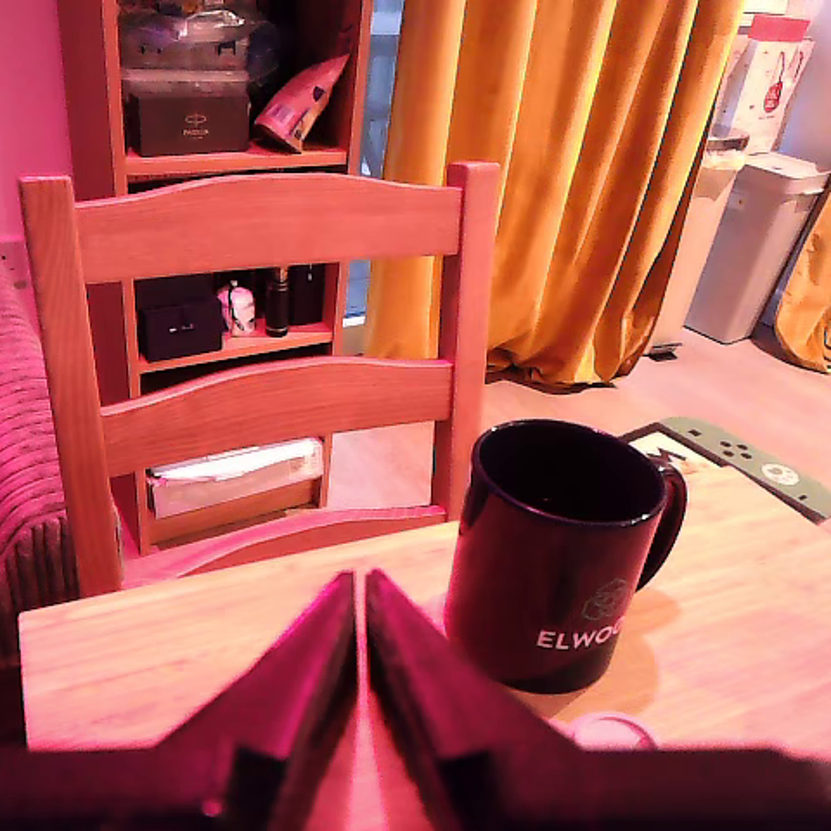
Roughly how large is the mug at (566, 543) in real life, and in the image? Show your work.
Real size ≈ 12.2 cm
Edges: (540, 691), (588, 429)
Apparent size = sqrt((588 - 540)^2 + (691 - 429)^2) = 266 px
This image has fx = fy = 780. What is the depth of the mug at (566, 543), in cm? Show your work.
Depth = focal length * real size / apparent size = 780 * 12.2 / 266 = 35.8 cm
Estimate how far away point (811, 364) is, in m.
2.478
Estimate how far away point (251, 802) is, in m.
0.057
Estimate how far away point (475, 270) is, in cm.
59.0
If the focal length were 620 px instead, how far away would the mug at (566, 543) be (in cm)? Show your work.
Depth = focal length * real size / apparent size = 620 * 12.2 / 266 = 28.4 cm
